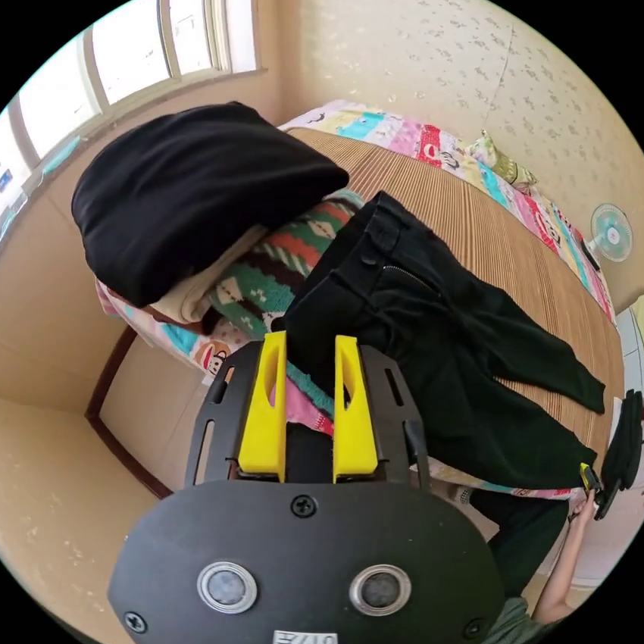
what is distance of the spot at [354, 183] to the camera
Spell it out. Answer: fifty-five centimetres
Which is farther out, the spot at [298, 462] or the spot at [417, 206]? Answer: the spot at [417, 206]
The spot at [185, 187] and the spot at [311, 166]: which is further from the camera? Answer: the spot at [311, 166]
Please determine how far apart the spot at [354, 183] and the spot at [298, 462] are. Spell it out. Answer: sixty-nine centimetres
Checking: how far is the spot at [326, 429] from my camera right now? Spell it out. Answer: thirty-one centimetres
